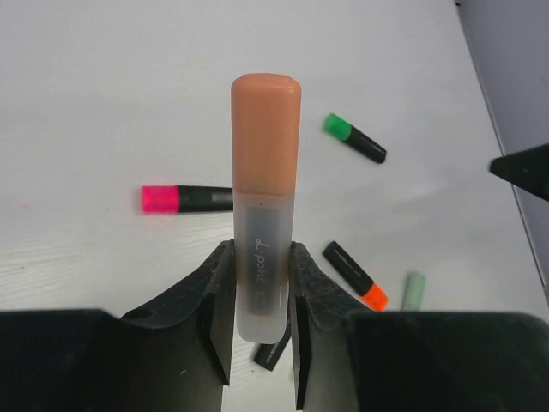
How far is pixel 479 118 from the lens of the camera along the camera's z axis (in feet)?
2.113

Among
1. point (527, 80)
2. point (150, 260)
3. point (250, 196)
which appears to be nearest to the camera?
point (250, 196)

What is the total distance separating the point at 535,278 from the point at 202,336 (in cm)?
75.6

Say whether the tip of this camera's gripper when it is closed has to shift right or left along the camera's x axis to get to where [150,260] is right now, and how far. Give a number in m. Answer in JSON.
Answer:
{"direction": "left", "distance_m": 0.112}

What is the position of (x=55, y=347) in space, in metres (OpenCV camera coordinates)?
(-0.022, 0.013, 0.032)

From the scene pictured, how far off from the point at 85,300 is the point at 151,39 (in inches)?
10.72

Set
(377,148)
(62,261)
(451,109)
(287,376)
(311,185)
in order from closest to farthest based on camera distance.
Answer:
(62,261) → (287,376) → (311,185) → (377,148) → (451,109)

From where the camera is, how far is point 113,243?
30.1 centimetres

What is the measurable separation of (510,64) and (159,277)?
2.583ft

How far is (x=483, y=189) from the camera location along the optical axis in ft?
1.973

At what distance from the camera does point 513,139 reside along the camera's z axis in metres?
0.699

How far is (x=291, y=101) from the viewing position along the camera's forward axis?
10.8 centimetres

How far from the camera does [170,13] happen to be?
37.4 centimetres

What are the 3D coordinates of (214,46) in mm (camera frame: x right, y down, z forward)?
(-74, -193, 392)

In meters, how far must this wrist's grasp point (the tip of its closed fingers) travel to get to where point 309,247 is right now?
0.255

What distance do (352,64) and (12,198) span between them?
0.453m

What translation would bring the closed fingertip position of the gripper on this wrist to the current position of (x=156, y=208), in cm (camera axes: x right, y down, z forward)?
(-10.6, -1.9, 16.3)

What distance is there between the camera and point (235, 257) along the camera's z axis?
13.6 centimetres

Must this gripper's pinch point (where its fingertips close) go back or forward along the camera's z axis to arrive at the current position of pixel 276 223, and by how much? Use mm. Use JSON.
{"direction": "back", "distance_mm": 24}

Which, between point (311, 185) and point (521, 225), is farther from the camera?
point (521, 225)

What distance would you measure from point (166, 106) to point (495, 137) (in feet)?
2.078

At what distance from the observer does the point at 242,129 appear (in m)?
0.111

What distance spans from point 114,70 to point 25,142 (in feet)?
0.355

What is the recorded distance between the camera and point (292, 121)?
4.37 inches

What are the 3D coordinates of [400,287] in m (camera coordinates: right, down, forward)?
(0.168, 0.105, 0.455)

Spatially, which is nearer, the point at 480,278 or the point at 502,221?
the point at 480,278

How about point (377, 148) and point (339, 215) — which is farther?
point (377, 148)
